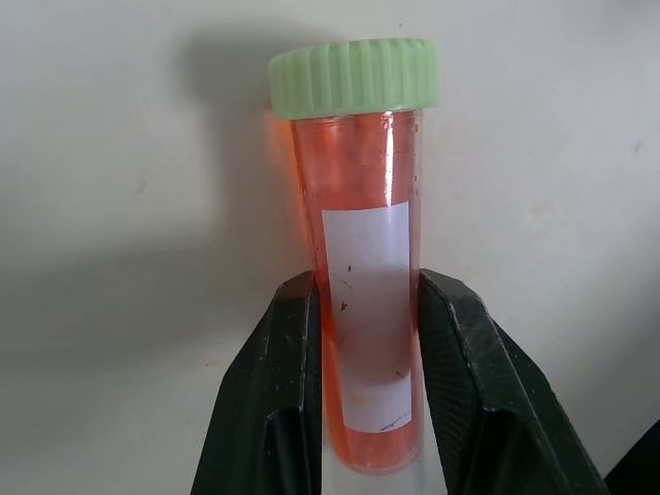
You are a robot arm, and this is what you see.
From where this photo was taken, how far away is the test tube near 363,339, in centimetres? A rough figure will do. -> That's 9 centimetres.
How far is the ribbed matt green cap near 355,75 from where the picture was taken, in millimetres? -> The camera is 70 millimetres from the ribbed matt green cap near 355,75.
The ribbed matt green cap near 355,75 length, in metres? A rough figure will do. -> I'd guess 0.03 metres.
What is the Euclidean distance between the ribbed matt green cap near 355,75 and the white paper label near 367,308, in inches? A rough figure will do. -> About 2 inches apart.
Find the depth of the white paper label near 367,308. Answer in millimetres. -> About 87 millimetres from the camera.
